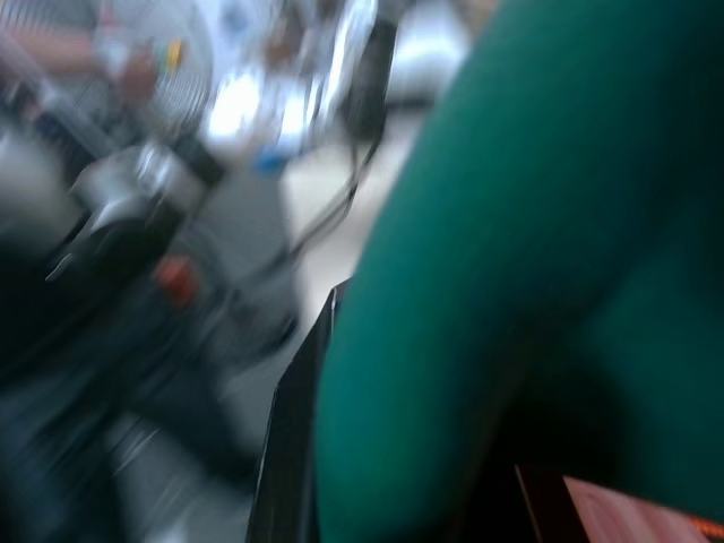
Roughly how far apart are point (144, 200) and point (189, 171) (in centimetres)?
4.4

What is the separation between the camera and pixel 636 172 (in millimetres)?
55

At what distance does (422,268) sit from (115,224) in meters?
0.381

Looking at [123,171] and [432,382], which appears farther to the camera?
[123,171]

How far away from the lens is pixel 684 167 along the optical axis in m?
0.056

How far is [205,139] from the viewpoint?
372 mm

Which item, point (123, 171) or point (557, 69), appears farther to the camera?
point (123, 171)

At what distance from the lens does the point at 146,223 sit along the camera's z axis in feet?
1.238

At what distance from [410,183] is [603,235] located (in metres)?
0.026

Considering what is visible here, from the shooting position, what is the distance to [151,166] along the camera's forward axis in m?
0.369

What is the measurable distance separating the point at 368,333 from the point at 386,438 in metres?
0.013

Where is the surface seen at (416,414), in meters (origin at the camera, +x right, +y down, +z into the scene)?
(0.007, 0.018, 0.055)

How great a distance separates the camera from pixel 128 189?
36.5 centimetres

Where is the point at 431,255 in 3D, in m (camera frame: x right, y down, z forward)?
(0.009, -0.002, 0.056)

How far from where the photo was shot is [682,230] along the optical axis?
5.8 cm

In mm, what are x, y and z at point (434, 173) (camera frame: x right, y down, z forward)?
(10, -13, 58)

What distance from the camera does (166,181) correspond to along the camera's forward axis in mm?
371

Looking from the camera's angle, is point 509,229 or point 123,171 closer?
point 509,229

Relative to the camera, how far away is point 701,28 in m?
0.052

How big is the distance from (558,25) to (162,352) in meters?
0.947

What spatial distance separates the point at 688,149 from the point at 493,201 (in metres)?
0.025
